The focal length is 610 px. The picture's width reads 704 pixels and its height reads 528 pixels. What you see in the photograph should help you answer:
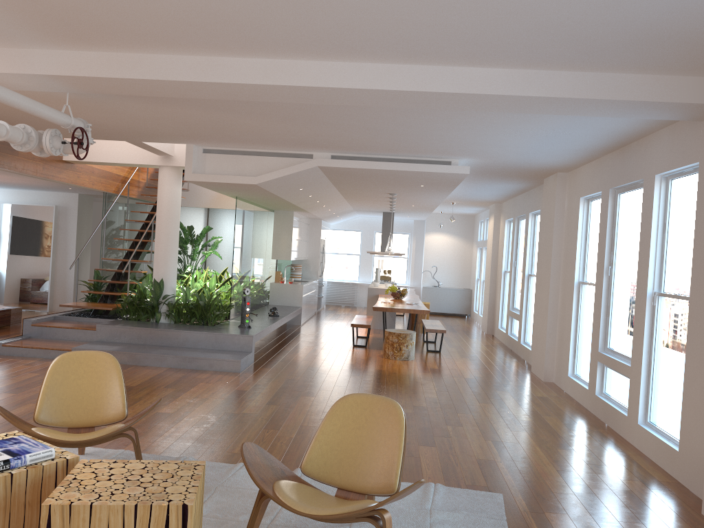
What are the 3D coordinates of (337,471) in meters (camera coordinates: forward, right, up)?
(3.22, -0.07, -1.09)

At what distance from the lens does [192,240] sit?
12.0m

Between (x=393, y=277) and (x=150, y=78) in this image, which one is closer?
(x=150, y=78)

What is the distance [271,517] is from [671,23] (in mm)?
3389

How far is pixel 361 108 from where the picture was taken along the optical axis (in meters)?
5.00

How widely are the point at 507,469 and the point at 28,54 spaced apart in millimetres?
4508

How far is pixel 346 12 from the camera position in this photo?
3.26 m

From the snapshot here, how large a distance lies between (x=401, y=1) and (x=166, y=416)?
3931 mm

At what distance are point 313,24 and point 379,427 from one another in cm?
228

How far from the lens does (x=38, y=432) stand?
3.49 metres

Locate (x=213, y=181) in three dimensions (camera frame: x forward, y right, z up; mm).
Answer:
(7368, -1674, 993)

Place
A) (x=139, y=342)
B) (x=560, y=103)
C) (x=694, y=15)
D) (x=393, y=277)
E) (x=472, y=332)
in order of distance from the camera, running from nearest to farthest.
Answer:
(x=694, y=15) < (x=560, y=103) < (x=139, y=342) < (x=472, y=332) < (x=393, y=277)

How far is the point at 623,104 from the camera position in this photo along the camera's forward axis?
161 inches

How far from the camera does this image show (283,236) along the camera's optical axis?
40.0 feet

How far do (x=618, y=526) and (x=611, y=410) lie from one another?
2406 millimetres

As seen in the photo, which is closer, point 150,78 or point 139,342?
point 150,78

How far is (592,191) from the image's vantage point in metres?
6.77

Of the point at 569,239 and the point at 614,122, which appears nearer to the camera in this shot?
the point at 614,122

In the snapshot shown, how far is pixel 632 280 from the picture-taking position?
18.8 ft

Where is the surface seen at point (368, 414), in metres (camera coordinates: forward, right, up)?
(3.34, 0.09, -0.83)

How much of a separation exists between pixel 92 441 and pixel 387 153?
15.4 ft

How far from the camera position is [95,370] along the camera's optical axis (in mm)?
4126

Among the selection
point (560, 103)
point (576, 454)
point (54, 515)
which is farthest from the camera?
point (576, 454)
